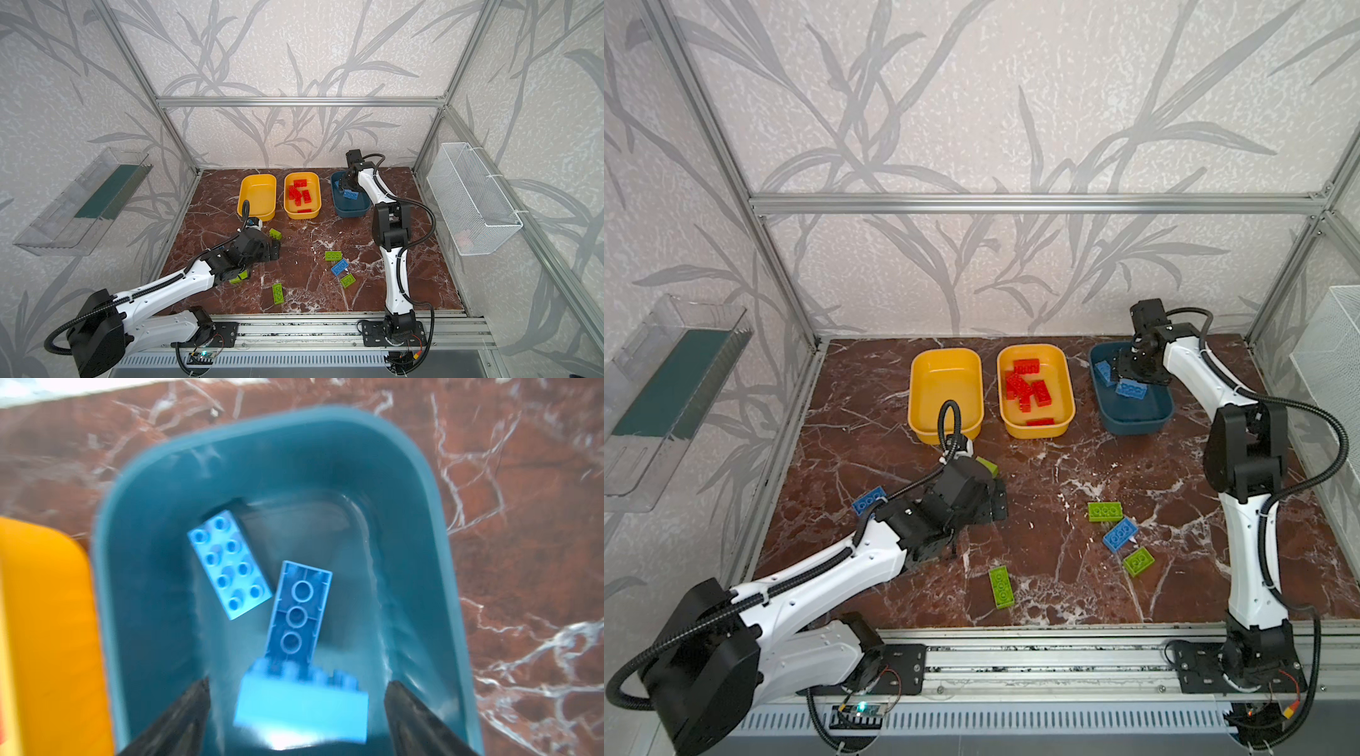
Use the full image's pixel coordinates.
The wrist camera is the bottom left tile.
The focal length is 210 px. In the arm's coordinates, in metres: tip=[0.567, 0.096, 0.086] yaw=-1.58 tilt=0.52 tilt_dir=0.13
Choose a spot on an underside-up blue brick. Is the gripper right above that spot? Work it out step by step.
Underside-up blue brick: pixel (299, 613)
Where the gripper would land: (296, 655)
Offset right in the image ≈ 0.001 m
Offset up in the image ≈ 0.025 m
Image right, in the arm's axes = (cos(yaw), sin(yaw)) = (cos(-1.58), sin(-1.58)) = (-0.009, -1.000)
Image up, in the arm's axes = (-sin(yaw), cos(yaw)) = (1.000, -0.009)
Move = offset right × image right + offset up × image up = 0.001 × (-0.009, -1.000) + 0.025 × (1.000, -0.009) = (0.025, -0.001) m
New position = tip + move = (0.567, 0.096) + (0.025, -0.001) = (0.592, 0.095) m
Distance to move = √(0.025² + (-0.001)²) = 0.025 m
Lined up (within 0.02 m)? 0.025 ≥ 0.02, so no
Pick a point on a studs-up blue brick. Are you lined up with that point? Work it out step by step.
Studs-up blue brick: pixel (228, 564)
Where the gripper would land: (296, 655)
Offset right in the image ≈ -0.047 m
Offset up in the image ≈ 0.055 m
Image right, in the arm's axes = (cos(yaw), sin(yaw)) = (cos(-1.58), sin(-1.58)) = (-0.009, -1.000)
Image up, in the arm's axes = (-sin(yaw), cos(yaw)) = (1.000, -0.009)
Move = offset right × image right + offset up × image up = -0.047 × (-0.009, -1.000) + 0.055 × (1.000, -0.009) = (0.055, 0.047) m
New position = tip + move = (0.567, 0.096) + (0.055, 0.047) = (0.622, 0.143) m
Distance to move = √(0.055² + 0.047²) = 0.072 m
Lined up (within 0.02 m)? 0.072 ≥ 0.02, so no
